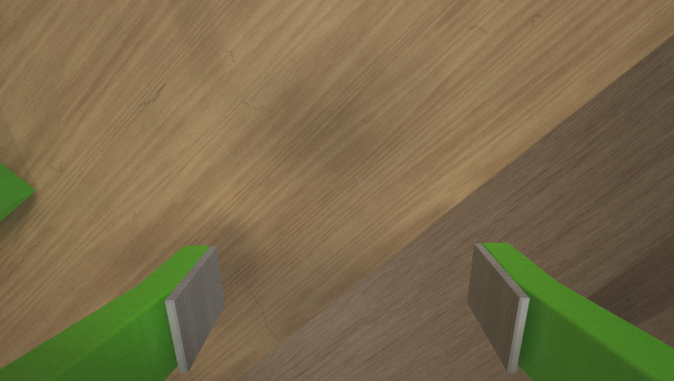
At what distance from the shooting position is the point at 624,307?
4.129ft

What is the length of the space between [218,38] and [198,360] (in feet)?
0.543

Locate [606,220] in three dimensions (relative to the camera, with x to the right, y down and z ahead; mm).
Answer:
(889, 98, 1089)

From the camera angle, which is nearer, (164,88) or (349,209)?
(164,88)

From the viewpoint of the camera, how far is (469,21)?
0.415ft

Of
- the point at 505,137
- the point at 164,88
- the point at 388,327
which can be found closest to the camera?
the point at 164,88

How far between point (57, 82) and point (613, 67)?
220 millimetres

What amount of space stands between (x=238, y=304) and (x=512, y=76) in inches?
6.51

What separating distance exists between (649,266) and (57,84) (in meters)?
1.654

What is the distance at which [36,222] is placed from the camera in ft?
0.468

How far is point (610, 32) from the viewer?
133 mm

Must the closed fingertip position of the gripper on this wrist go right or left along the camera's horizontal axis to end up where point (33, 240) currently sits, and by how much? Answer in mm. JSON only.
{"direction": "left", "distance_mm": 136}

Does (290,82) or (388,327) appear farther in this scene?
(388,327)

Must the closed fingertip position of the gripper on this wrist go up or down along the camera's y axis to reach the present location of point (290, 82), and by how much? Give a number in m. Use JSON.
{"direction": "up", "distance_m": 0.070}

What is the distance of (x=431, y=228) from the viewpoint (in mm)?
1040

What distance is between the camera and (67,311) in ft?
0.532

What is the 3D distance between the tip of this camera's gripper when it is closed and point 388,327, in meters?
1.191

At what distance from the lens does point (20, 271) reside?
0.151m

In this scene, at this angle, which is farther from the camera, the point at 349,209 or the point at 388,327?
the point at 388,327

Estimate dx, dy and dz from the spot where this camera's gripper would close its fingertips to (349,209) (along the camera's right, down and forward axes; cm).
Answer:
(0.3, -1.9, 4.5)

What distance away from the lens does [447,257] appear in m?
1.090

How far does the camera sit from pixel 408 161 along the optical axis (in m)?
0.147

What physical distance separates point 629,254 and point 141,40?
1.531 meters

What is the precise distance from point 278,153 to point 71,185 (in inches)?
3.42

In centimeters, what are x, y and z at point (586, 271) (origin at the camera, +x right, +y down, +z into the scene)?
(88.1, 28.5, 116.8)

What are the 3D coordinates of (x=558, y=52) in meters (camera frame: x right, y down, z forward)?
(0.090, -0.056, 0.134)

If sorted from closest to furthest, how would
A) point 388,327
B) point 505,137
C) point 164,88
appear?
point 164,88 → point 505,137 → point 388,327
